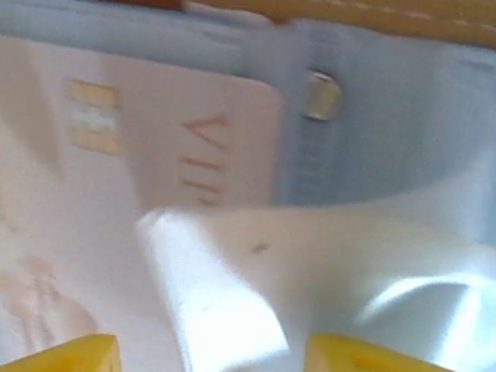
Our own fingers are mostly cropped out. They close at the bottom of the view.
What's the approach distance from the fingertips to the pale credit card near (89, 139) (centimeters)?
2.0 cm
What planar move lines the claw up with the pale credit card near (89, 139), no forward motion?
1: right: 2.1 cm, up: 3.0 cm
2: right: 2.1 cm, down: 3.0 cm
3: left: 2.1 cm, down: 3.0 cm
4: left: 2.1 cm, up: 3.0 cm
4
